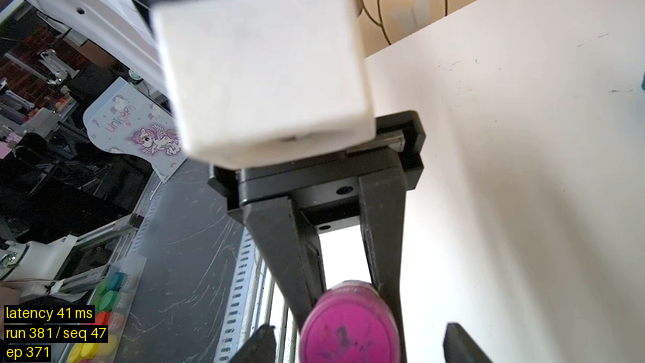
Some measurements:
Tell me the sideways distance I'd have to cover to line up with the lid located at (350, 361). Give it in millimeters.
Left: 2 millimetres
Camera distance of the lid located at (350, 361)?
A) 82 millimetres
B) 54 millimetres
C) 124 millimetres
A)
